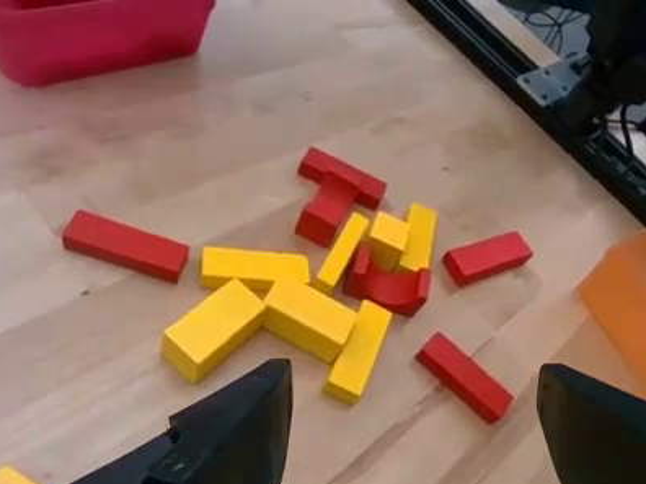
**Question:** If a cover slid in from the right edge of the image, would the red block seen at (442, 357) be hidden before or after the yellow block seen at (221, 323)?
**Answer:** Before

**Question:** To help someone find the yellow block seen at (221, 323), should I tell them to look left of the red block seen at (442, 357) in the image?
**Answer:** Yes

